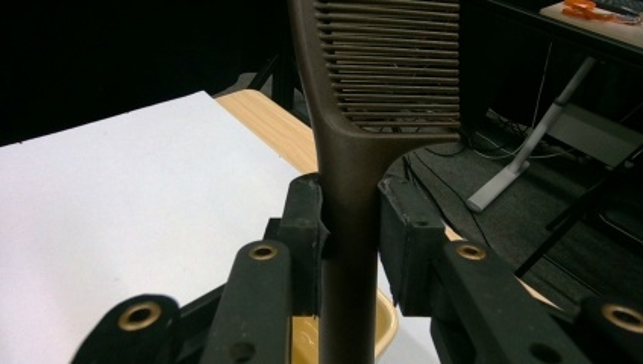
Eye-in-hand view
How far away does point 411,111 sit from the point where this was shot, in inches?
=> Roughly 3.8 in.
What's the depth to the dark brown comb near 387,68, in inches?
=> About 3.7 in.
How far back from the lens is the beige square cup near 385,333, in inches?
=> It's 7.0 in away.
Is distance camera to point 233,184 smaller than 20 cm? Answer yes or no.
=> No
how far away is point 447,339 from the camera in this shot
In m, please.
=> Roughly 0.066 m from the viewpoint.
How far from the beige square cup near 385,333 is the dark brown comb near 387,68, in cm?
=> It's about 14.3 cm.
